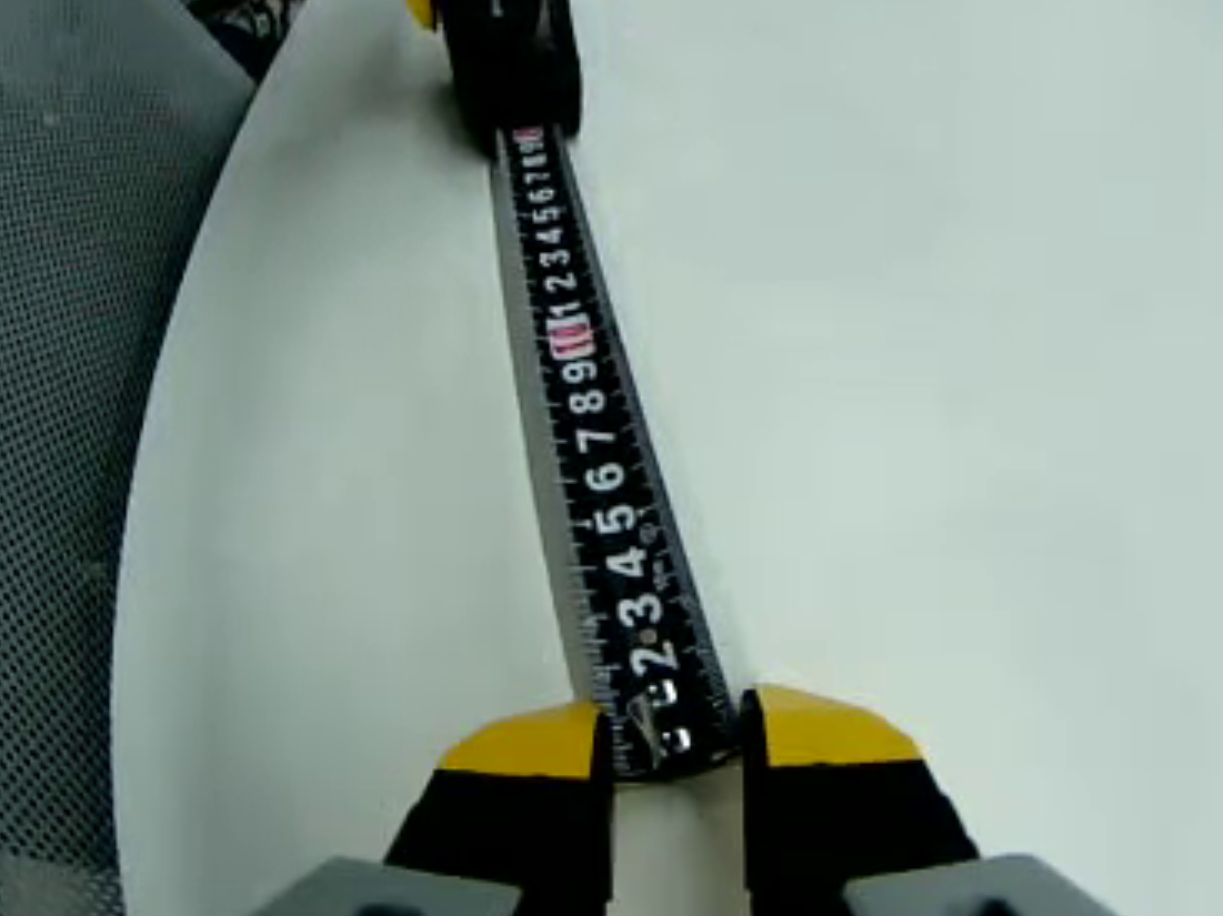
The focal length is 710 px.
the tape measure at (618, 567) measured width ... 3 centimeters
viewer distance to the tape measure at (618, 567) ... 13 centimeters
